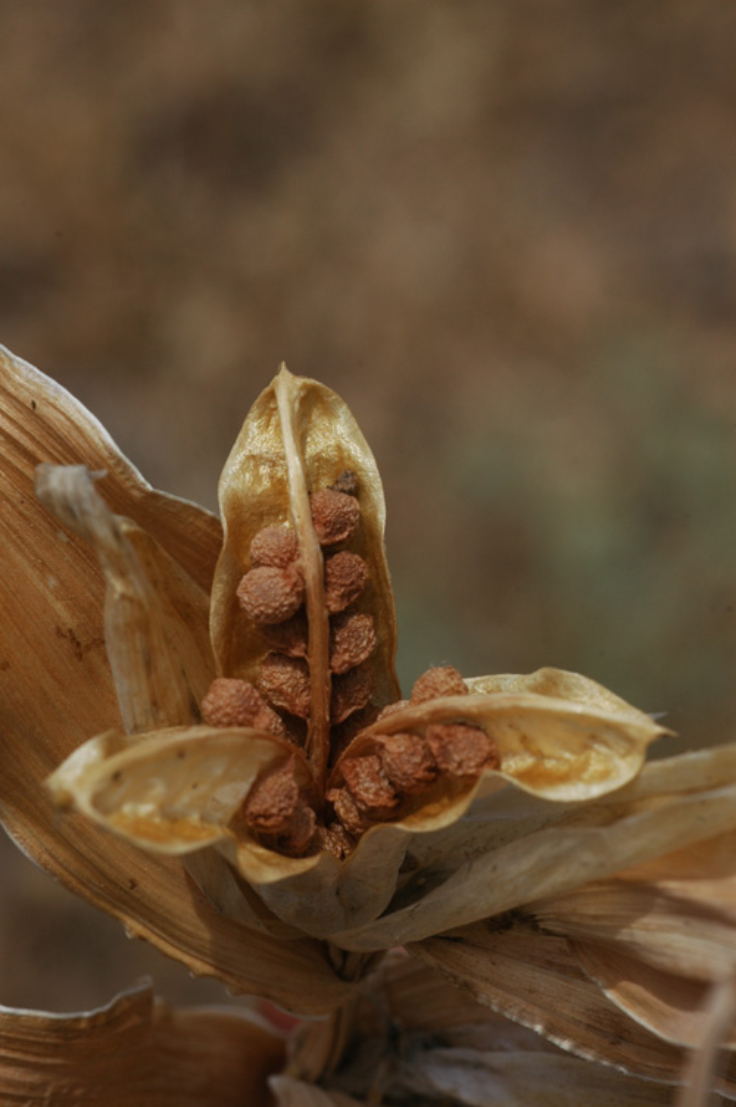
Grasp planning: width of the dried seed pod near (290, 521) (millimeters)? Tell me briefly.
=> To grasp the dried seed pod near (290, 521), the gripper must open about 14 millimeters.
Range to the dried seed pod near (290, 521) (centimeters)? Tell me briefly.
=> From the viewpoint of this photo, the dried seed pod near (290, 521) is 13.9 centimeters away.
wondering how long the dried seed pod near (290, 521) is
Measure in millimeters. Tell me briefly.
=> The estimated length of the dried seed pod near (290, 521) is 35 millimeters.
